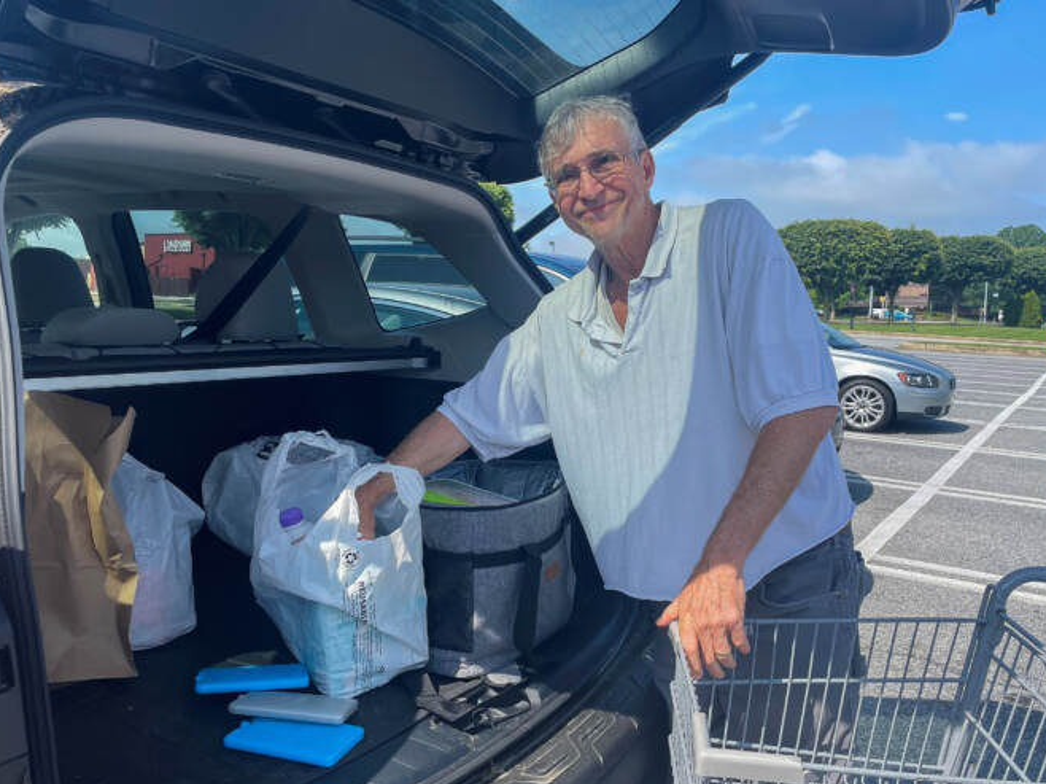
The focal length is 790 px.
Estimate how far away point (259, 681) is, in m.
1.86
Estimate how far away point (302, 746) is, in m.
1.59
